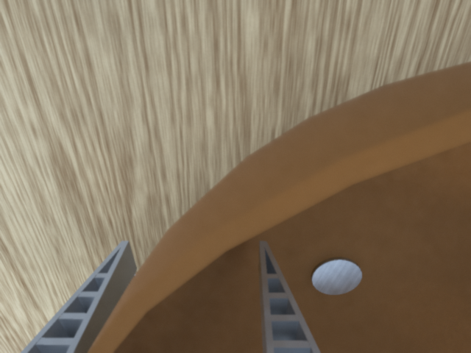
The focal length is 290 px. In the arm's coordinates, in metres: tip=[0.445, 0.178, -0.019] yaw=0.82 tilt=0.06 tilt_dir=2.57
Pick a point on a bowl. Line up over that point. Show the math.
Bowl: at (357, 223)
Spot straight below the gripper: (202, 221)
Error right in the image ≈ 0.065 m
Error up in the image ≈ 0.002 m
Image right, in the arm's axes = (cos(yaw), sin(yaw)) = (cos(0.82), sin(0.82)) = (0.682, 0.731)
Image up, in the arm's axes = (-sin(yaw), cos(yaw)) = (-0.731, 0.682)
Move = error right × image right + error up × image up = 0.065 × (0.682, 0.731) + 0.002 × (-0.731, 0.682) = (0.043, 0.049) m
Goal = tip + move = (0.445, 0.178) + (0.043, 0.049) = (0.488, 0.227) m
Distance to move = √(0.043² + 0.049²) = 0.065 m
Lined up before the move (within 0.02 m)? 0.065 ≥ 0.02, so no
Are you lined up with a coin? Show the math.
Coin: at (336, 276)
Spot straight below the gripper: (202, 221)
Error right in the image ≈ 0.061 m
Error up in the image ≈ -0.027 m
Image right, in the arm's axes = (cos(yaw), sin(yaw)) = (cos(0.82), sin(0.82)) = (0.682, 0.731)
Image up, in the arm's axes = (-sin(yaw), cos(yaw)) = (-0.731, 0.682)
Move = error right × image right + error up × image up = 0.061 × (0.682, 0.731) + (-0.027) × (-0.731, 0.682) = (0.061, 0.026) m
Goal = tip + move = (0.445, 0.178) + (0.061, 0.026) = (0.506, 0.204) m
Distance to move = √(0.061² + 0.026²) = 0.066 m
Lined up (within 0.02 m)? 0.066 ≥ 0.02, so no
